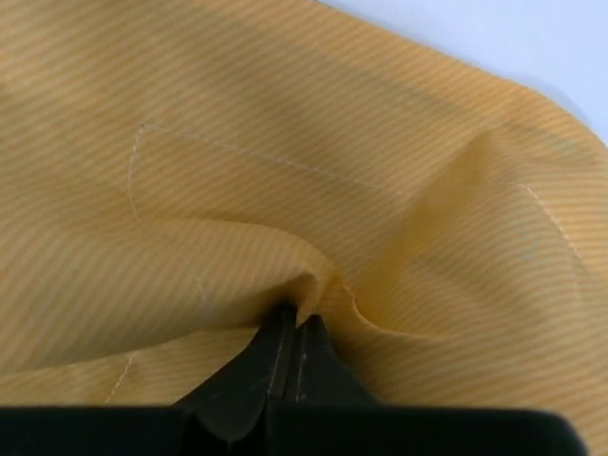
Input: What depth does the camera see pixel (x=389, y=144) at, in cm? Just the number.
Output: 15.5
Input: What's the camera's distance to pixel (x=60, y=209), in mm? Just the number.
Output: 132
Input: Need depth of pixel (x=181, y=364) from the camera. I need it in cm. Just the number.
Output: 14.9
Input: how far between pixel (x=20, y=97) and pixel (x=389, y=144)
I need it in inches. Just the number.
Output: 3.8
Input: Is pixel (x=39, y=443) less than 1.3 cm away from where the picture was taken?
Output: no
